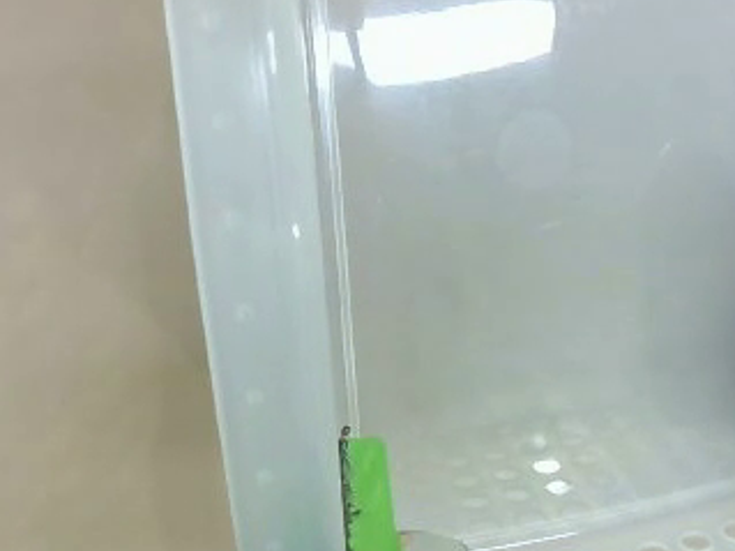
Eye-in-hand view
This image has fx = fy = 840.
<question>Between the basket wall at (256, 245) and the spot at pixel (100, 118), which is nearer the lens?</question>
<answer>basket wall at (256, 245)</answer>
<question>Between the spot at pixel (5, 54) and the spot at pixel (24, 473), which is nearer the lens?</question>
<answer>spot at pixel (5, 54)</answer>
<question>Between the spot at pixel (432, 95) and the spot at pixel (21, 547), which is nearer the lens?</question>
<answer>spot at pixel (432, 95)</answer>
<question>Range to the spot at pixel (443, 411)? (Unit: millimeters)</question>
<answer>206</answer>
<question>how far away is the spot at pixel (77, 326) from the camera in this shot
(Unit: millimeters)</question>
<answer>190</answer>
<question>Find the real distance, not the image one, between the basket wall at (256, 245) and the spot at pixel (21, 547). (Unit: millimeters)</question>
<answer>170</answer>
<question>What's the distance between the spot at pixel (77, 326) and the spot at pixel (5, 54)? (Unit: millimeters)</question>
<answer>66</answer>
